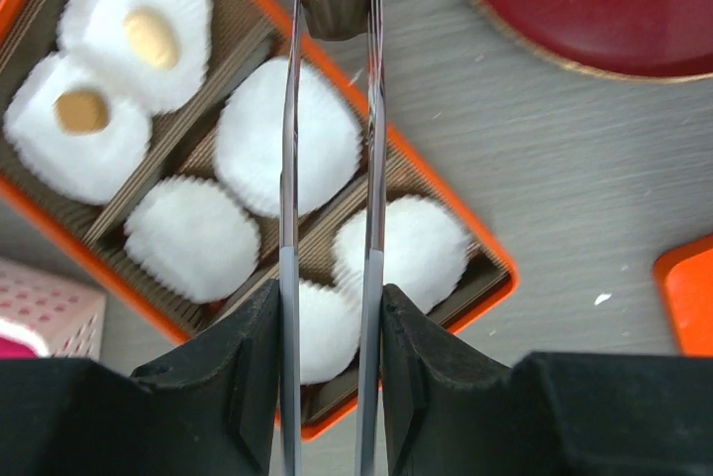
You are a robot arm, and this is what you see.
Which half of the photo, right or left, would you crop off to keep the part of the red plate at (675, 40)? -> Left
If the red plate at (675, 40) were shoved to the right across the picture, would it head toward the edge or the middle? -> The edge
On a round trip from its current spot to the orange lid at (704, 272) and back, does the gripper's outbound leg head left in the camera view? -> No
